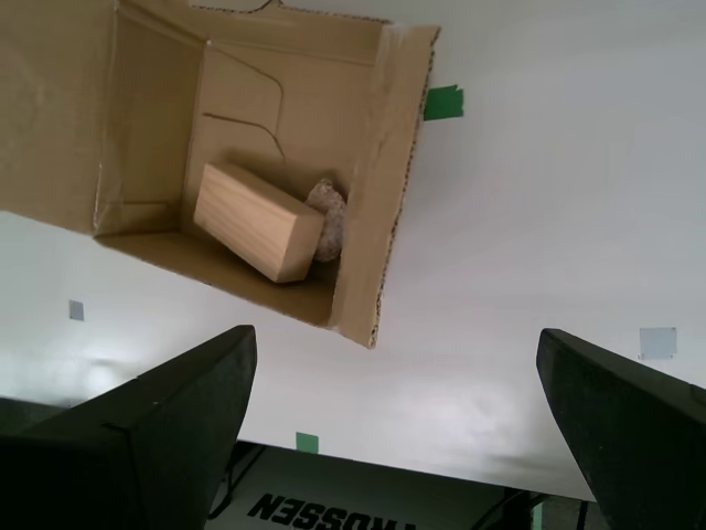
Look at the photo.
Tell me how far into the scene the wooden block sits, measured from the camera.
It's 35.3 centimeters away.

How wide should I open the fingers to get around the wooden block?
Around 6.6 centimeters across.

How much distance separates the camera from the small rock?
Around 36.7 centimeters.

